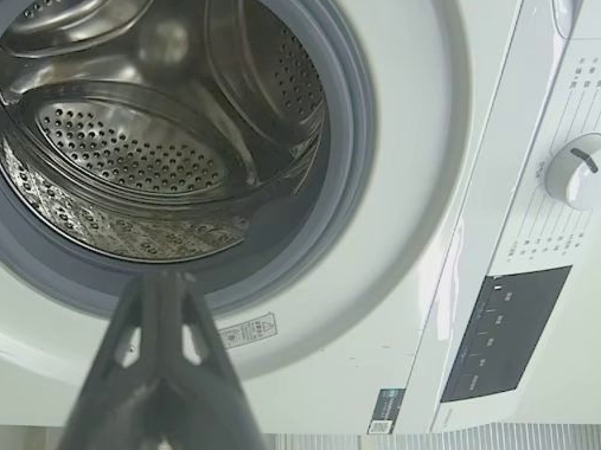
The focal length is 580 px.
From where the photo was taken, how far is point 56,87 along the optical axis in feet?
2.572

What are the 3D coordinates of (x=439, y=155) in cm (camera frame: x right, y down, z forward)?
(10.3, -5.3, 48.8)

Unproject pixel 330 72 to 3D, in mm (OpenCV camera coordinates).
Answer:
(19, -111, 449)

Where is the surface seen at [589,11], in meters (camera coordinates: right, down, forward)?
(0.190, -0.143, 0.442)

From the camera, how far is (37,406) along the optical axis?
0.552 m

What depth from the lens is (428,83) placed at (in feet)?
1.505

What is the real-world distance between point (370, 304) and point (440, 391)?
0.137 m

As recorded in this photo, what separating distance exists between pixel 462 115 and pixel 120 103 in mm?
507

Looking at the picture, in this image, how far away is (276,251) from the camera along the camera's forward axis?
528 millimetres

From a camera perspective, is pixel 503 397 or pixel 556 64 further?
pixel 503 397

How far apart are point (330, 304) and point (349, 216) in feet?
0.306

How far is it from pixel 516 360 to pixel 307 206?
27.6 cm

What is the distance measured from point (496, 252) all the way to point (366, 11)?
0.235 m

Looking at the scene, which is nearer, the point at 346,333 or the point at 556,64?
the point at 556,64

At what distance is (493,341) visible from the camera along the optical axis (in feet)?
1.958

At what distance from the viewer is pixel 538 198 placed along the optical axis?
20.51 inches

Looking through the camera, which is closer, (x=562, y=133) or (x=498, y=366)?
(x=562, y=133)

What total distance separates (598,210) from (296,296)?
9.99 inches

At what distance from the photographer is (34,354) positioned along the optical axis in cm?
53.2

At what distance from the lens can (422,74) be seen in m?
0.455

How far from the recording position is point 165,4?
0.758 meters
